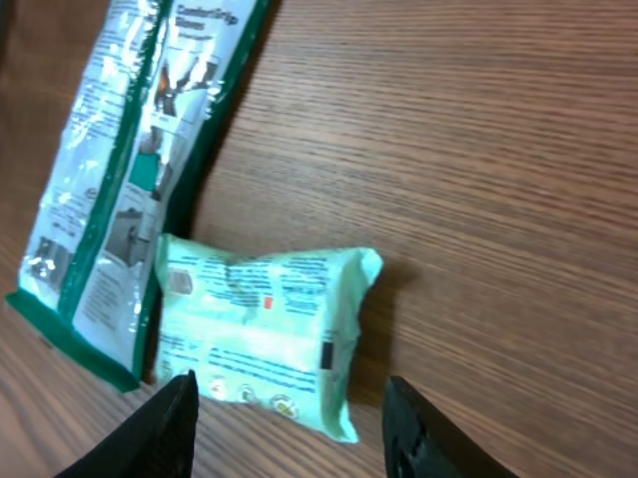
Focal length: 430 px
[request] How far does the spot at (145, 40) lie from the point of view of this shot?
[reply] 26 cm
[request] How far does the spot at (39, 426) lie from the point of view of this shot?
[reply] 31 cm
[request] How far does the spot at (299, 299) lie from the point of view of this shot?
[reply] 17 cm
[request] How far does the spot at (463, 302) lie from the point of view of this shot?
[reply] 18 cm
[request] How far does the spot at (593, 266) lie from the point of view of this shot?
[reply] 16 cm
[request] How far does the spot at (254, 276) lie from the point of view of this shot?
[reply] 18 cm
